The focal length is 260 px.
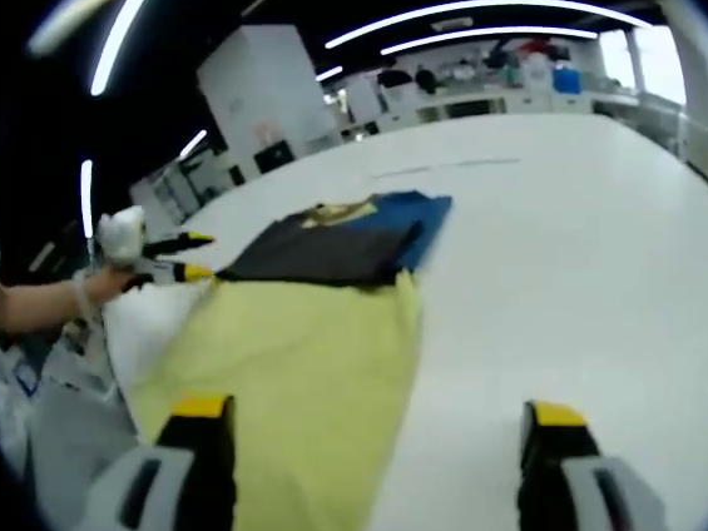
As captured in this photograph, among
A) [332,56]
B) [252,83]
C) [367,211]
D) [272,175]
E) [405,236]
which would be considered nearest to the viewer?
[405,236]

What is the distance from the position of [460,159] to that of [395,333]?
0.40 metres

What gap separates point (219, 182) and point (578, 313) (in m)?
5.59

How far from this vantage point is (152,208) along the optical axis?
4.42 meters

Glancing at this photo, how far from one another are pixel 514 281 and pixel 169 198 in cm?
636.4

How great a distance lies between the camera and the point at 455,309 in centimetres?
18.0

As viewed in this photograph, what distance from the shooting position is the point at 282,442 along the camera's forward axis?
0.14 m

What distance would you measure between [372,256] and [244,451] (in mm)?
207

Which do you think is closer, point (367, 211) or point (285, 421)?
point (285, 421)

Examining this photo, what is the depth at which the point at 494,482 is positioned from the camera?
0.263 ft

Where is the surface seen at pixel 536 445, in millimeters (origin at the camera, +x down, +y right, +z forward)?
(60, 60, 57)

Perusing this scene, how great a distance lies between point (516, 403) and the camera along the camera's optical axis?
108 millimetres

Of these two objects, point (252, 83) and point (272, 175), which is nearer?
point (272, 175)

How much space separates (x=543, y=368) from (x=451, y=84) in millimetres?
5801

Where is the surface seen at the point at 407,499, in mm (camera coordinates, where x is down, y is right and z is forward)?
(117, 24, 91)

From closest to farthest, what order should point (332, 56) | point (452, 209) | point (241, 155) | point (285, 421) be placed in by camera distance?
point (285, 421)
point (452, 209)
point (241, 155)
point (332, 56)

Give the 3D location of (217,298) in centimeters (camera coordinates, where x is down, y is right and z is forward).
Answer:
(4.6, -19.9, 34.3)

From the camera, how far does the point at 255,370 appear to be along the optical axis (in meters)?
0.20

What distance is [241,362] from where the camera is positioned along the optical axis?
218 millimetres

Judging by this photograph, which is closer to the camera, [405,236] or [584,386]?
[584,386]

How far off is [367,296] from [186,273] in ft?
0.94

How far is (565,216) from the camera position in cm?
20.8

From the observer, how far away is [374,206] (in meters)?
0.37
